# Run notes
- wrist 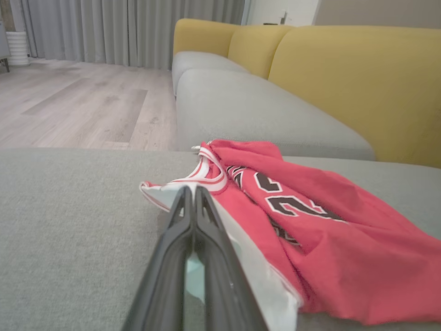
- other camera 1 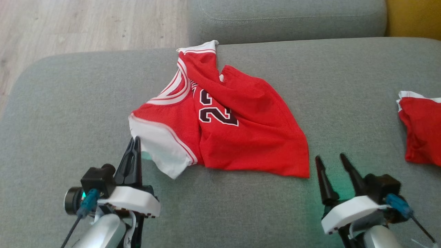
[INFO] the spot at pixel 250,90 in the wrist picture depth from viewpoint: 1018 millimetres.
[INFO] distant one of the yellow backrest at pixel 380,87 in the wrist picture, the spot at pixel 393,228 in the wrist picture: The yellow backrest at pixel 380,87 in the wrist picture.
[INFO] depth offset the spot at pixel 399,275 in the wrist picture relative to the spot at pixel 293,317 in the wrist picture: 70 millimetres.
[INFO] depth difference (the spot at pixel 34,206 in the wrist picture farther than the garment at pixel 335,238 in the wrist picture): 30 millimetres.
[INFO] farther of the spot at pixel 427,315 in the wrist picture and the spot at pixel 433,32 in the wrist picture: The spot at pixel 433,32 in the wrist picture.
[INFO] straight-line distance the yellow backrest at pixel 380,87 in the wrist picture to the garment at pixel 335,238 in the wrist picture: 798 millimetres.
